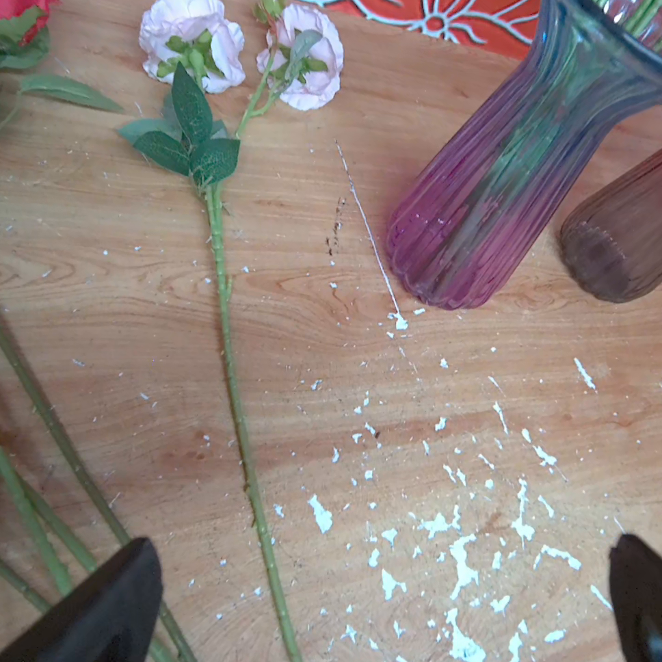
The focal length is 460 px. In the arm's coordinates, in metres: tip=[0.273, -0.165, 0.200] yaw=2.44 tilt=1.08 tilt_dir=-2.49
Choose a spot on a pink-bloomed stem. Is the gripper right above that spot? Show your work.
Pink-bloomed stem: at (239, 400)
Spot straight below the gripper: (246, 590)
Gap right in the image ≈ -0.018 m
Gap up in the image ≈ 0.095 m
Image right, in the arm's axes = (cos(yaw), sin(yaw)) = (cos(2.44), sin(2.44)) = (-0.764, 0.645)
Image up, in the arm's axes = (-sin(yaw), cos(yaw)) = (-0.645, -0.764)
Move = gap right × image right + gap up × image up = -0.018 × (-0.764, 0.645) + 0.095 × (-0.645, -0.764) = (-0.048, -0.084) m
New position = tip + move = (0.273, -0.165) + (-0.048, -0.084) = (0.225, -0.249) m
Distance to move = √((-0.048)² + (-0.084)²) = 0.097 m
Lined up (within 0.02 m)? 0.097 ≥ 0.02, so no
